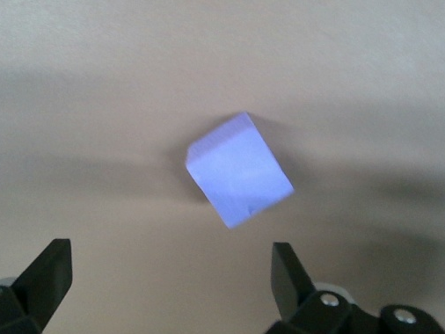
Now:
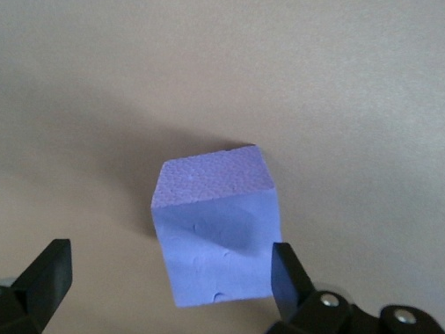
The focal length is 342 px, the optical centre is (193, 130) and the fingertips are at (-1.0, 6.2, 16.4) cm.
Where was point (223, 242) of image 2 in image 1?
[238, 171]
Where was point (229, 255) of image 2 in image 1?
[246, 178]
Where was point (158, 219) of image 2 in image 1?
[194, 174]
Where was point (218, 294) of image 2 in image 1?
[250, 208]
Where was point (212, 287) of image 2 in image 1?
[245, 205]
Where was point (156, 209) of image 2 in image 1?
[191, 170]
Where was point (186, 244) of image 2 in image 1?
[216, 182]
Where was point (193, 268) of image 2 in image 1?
[227, 197]
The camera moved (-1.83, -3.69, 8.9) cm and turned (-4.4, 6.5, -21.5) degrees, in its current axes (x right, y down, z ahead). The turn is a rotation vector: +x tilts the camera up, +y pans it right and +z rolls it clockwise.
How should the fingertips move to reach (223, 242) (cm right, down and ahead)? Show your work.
Match in image 1: (238, 171)
Lens distortion: small
Corrected for the turn = (238, 171) rotated by (4.4, -6.5, 21.5) degrees = (187, 151)
Disparity in y = 151 - 242 = -91 px
Pixels from centre = 151 - 130 = 21 px
Depth = (focal length * move down - pixels from centre * move ahead) / disparity = (342 * (-3.69) - 21 * 8.9) / (-91) = (-1261.98 - 186.9) / (-91) = -1448.88 / (-91) = 15.9 cm
Right of the camera = (x - centre x) * depth / focal length = (223 - 193) * 15.9 / 342 = 1.4 cm
Down from the camera = (y - centre y) * depth / focal length = (242 - 130) * 15.9 / 342 = 5.2 cm
Offset = (right, down, depth) - fingertips = (1.4, 5.2, 15.9) - (-1.0, 6.2, 16.4) = (2.4, -1.0, -0.5) cm
Between the fingers? maybe
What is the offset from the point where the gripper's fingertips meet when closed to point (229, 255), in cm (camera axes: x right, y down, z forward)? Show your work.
Match in image 1: (246, 178)
Lens distortion: small
Corrected for the turn = (246, 178) rotated by (4.4, -6.5, 21.5) degrees = (191, 160)
Disparity in y = 160 - 255 = -95 px
Pixels from centre = 160 - 130 = 30 px
Depth = (focal length * move down - pixels from centre * move ahead) / disparity = (342 * (-3.69) - 30 * 8.9) / (-95) = (-1261.98 - 267) / (-95) = -1528.98 / (-95) = 16.1 cm
Right of the camera = (x - centre x) * depth / focal length = (229 - 193) * 16.1 / 342 = 1.7 cm
Down from the camera = (y - centre y) * depth / focal length = (255 - 130) * 16.1 / 342 = 5.9 cm
Offset = (right, down, depth) - fingertips = (1.7, 5.9, 16.1) - (-1.0, 6.2, 16.4) = (2.7, -0.3, -0.3) cm
Between the fingers? maybe
